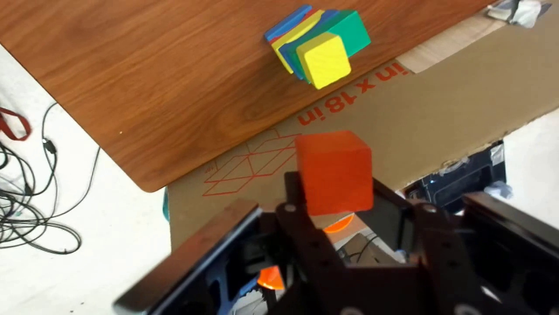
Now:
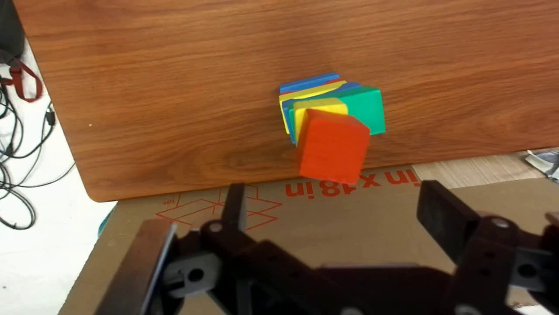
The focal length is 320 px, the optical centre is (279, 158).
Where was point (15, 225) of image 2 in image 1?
[65, 250]
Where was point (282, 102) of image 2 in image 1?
[278, 50]
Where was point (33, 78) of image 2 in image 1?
[15, 117]
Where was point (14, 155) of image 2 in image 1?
[34, 192]
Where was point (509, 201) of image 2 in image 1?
[482, 56]
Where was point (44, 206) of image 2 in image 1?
[84, 225]
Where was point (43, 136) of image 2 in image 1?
[51, 166]
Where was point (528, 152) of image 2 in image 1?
[488, 7]
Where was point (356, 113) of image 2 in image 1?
[344, 37]
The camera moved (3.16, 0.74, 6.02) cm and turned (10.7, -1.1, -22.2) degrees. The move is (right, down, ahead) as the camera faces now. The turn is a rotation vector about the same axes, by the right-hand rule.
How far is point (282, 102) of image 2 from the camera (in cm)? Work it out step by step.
In image 1: (278, 50)
Lens distortion: small
With the camera's turn undone = (278, 50) rotated by (-10.7, 1.1, 22.2) degrees = (312, 120)
Disparity in x = 312 - 282 = 30 px
Pixels from centre = 312 - 279 = 33 px
Depth = (focal length × move right - pixels from centre × move ahead) / disparity = (320 × 3.16 - 33 × 6.02) / 30 = (1011.2 - 198.66) / 30 = 812.54 / 30 = 27.1 cm
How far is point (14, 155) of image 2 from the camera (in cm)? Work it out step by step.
In image 1: (34, 192)
Lens distortion: small
With the camera's turn undone = (34, 192) rotated by (-10.7, 1.1, 22.2) degrees = (35, 156)
Disparity in x = 35 - 14 = 21 px
Pixels from centre = 35 - 279 = -244 px
Depth = (focal length × move right - pixels from centre × move ahead) / disparity = (320 × 3.16 - (-244) × 6.02) / 21 = (1011.2 - (-1468.88)) / 21 = 2480.08 / 21 = 118.1 cm
